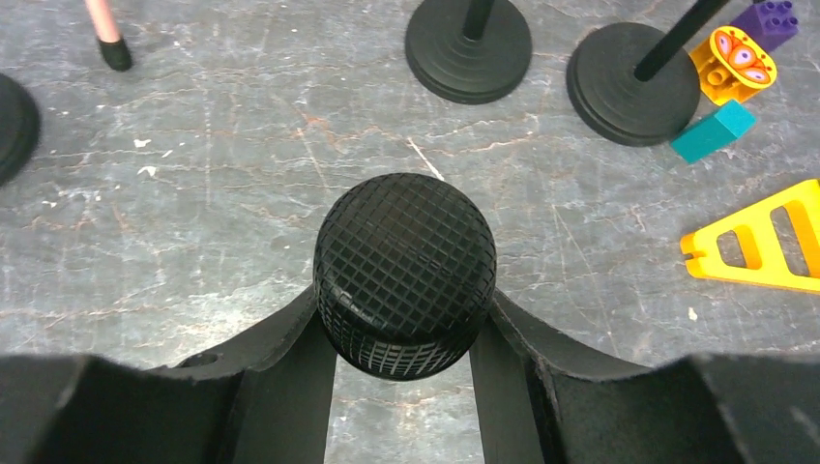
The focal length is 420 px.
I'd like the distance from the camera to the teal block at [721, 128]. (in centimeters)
approximately 31.0 centimeters
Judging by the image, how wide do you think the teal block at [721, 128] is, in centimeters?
approximately 2.7 centimeters
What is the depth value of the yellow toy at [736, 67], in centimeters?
approximately 34.2 centimeters
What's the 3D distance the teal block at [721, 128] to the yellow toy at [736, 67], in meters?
approximately 0.076 meters
